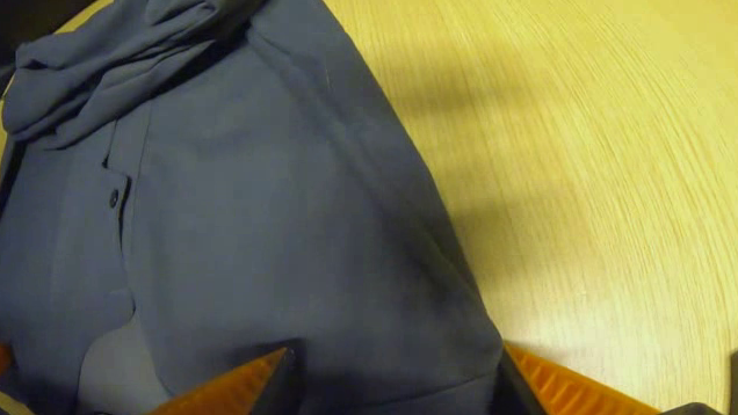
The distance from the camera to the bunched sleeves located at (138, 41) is 186 mm.
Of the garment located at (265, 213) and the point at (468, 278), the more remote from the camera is the garment located at (265, 213).
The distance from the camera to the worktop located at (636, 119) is 145 mm.
